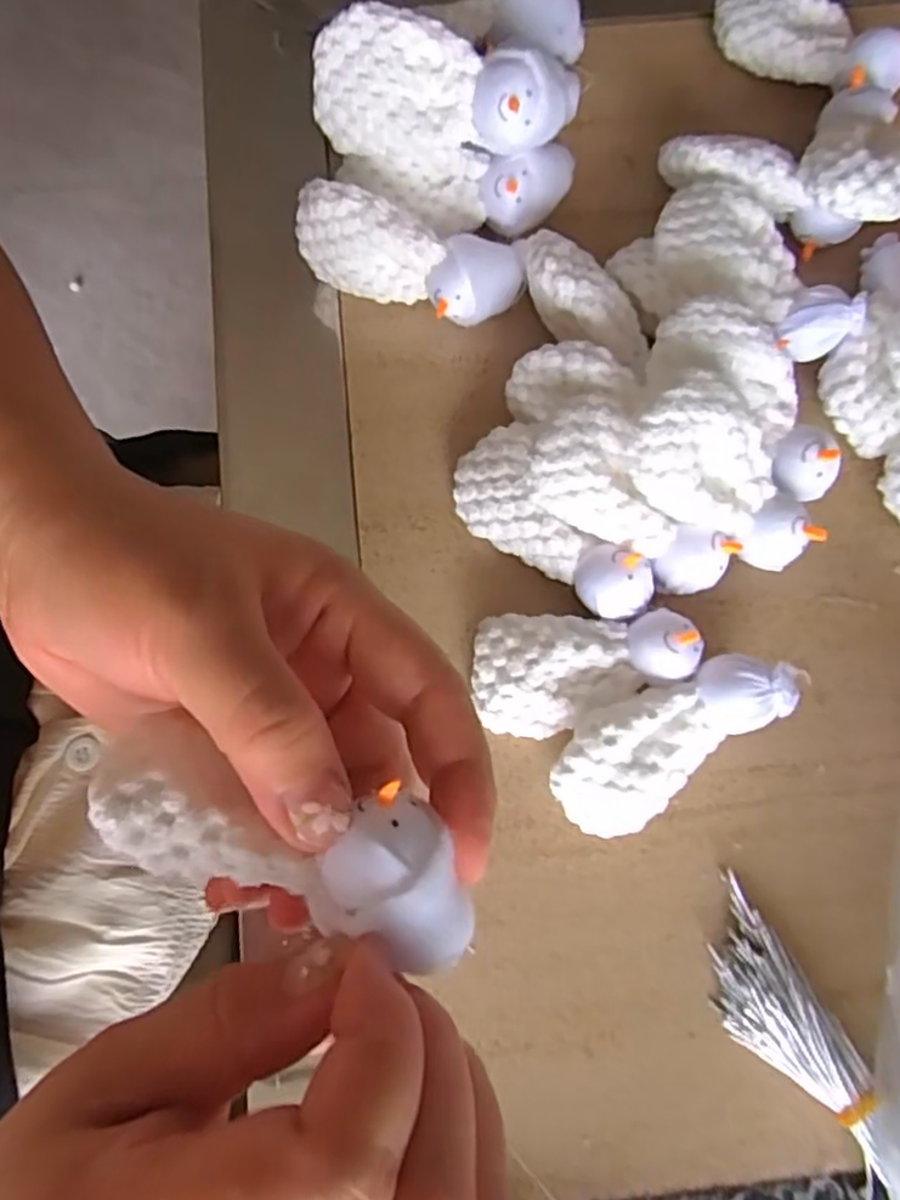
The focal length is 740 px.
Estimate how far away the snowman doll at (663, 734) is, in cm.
24.6
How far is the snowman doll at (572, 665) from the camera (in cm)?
25.1
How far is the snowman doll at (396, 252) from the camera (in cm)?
27.3
